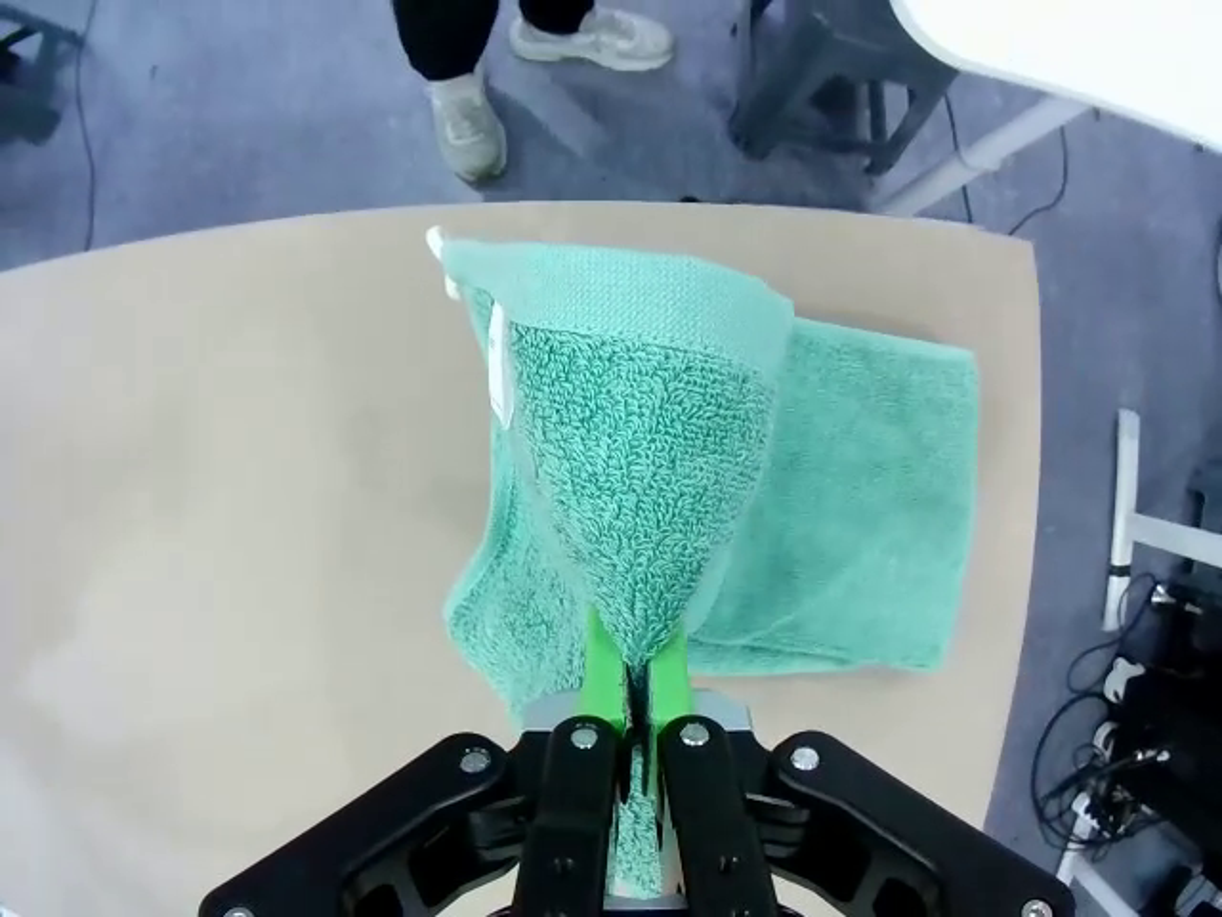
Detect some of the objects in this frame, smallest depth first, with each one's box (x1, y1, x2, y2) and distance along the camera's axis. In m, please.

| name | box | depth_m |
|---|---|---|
| white table | [0, 204, 1041, 917] | 0.357 |
| gray plastic stool | [729, 0, 959, 176] | 0.787 |
| white shoe | [428, 73, 508, 183] | 1.067 |
| white shoe | [510, 8, 674, 71] | 1.078 |

